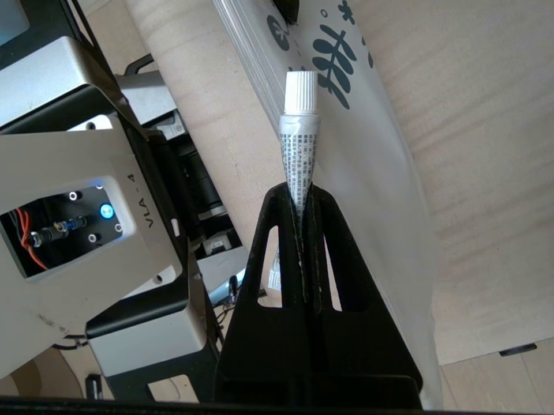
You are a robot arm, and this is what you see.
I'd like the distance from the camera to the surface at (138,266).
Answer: Depth: 14.0 inches.
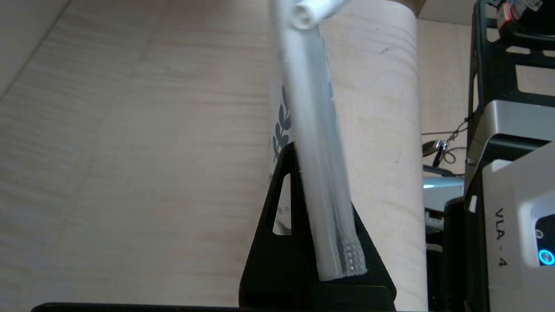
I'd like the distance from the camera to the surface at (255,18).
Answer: Depth: 11.2 inches.
